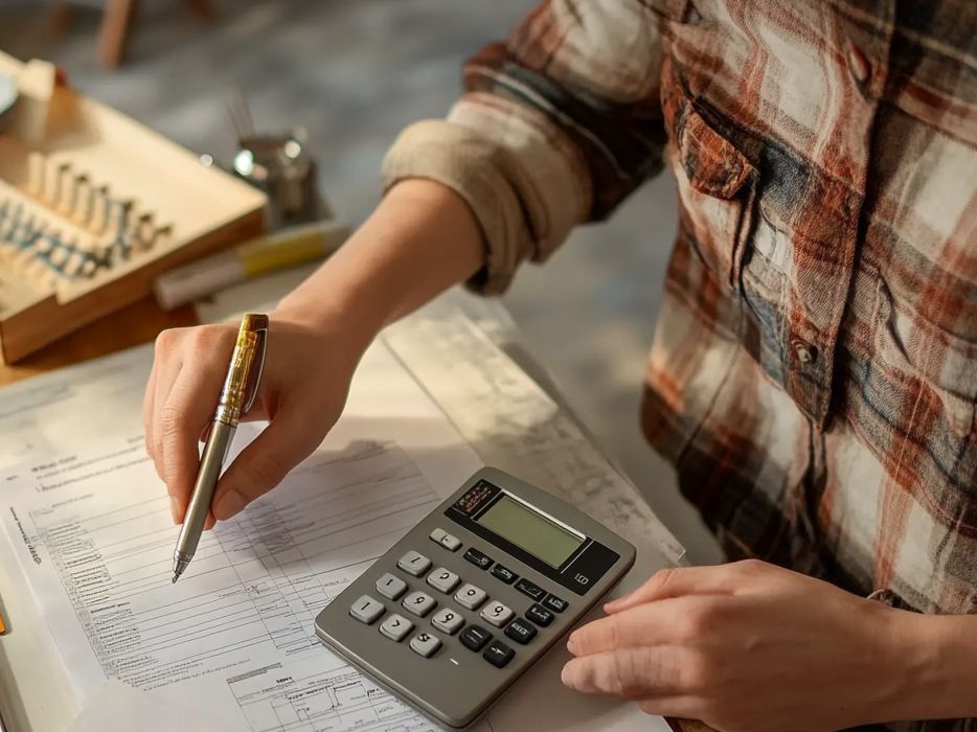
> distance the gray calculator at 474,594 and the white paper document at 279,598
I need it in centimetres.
approx. 8.7 cm
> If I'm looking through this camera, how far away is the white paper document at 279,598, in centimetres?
approx. 80.9 cm
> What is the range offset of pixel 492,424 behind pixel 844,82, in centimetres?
approx. 11.8 cm
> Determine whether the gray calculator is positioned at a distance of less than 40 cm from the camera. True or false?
false
